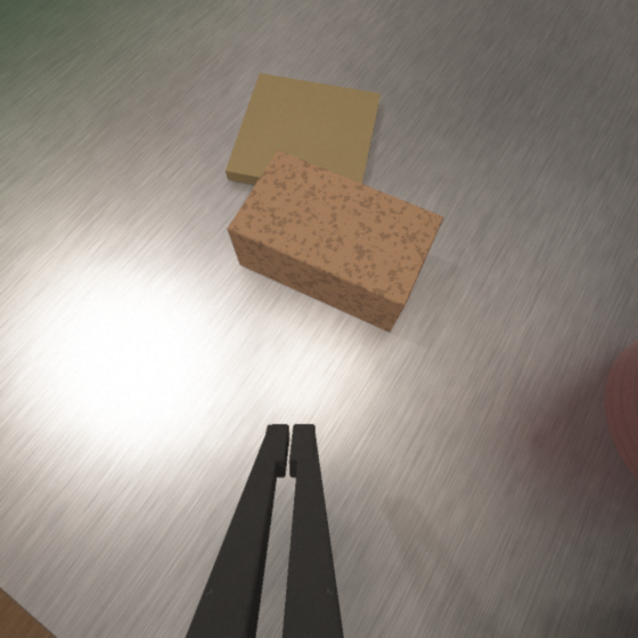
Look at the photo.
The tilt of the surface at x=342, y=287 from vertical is 0°.
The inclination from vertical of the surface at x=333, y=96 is 90°.
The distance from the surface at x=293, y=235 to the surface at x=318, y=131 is 11.7 cm.
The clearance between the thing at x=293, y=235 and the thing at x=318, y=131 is 0.5 cm.
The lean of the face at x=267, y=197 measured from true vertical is 90°.
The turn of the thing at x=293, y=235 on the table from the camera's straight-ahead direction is 67°.
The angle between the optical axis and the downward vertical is 20°.
